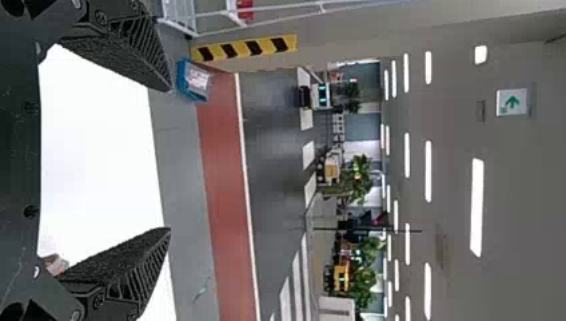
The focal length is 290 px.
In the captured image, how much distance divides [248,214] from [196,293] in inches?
47.77

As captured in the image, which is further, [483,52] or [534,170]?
[483,52]

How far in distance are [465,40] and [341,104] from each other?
968.2 cm

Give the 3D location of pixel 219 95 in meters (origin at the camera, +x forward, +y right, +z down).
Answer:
(2.671, -0.587, -0.588)

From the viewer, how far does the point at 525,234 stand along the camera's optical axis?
2700mm

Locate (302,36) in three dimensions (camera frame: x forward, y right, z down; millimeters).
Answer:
(1989, 133, -845)

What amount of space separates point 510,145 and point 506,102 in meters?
0.610

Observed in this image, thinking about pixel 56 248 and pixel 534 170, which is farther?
pixel 534 170

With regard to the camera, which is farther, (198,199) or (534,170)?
(534,170)

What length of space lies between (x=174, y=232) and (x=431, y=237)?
18.792ft

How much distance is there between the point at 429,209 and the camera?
20.095 feet

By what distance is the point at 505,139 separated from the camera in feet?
9.893

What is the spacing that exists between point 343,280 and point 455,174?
18.740 ft

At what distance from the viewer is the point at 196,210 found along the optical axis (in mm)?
2207

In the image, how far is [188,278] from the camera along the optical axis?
205.8 cm

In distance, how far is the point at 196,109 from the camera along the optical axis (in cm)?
227.1

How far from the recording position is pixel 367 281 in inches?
385.69

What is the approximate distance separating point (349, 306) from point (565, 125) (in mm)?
6384

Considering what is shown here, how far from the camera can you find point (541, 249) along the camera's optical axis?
2475 millimetres

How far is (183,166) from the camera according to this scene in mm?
2051

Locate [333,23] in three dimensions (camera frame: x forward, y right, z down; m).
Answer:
(1.917, 0.332, -0.904)

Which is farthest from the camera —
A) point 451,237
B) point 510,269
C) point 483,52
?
point 451,237

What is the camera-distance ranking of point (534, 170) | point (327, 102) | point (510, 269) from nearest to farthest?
point (534, 170) → point (510, 269) → point (327, 102)
